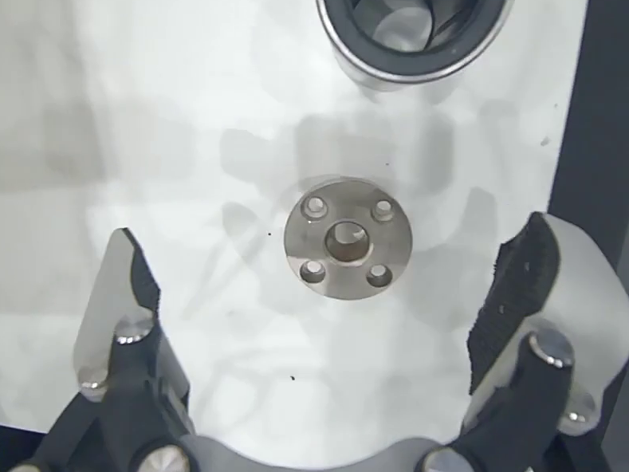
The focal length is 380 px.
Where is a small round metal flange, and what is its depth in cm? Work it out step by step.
Position in the image: (350, 248)
Endpoints: (284, 239), (411, 239)
Apparent span = 411 - 284 = 127 px
True span ≈ 6.0 cm
Depth = focal length · true span / apparent span = 380 · 6.0 / 127 = 18.0 cm
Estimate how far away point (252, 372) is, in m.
0.219
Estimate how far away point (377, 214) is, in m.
0.175
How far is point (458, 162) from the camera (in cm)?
17.3
